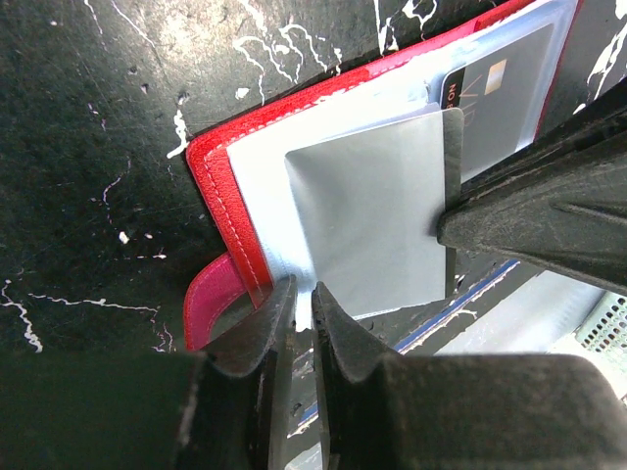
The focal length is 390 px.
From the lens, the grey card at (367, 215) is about 133 millimetres away.
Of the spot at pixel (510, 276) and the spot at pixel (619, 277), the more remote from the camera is the spot at pixel (510, 276).
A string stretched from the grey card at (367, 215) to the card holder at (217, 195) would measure 52 millimetres.
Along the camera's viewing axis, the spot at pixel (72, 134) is 84 millimetres out.
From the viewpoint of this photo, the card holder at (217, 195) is 110 millimetres away.
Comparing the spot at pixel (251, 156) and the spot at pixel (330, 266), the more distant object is the spot at pixel (330, 266).
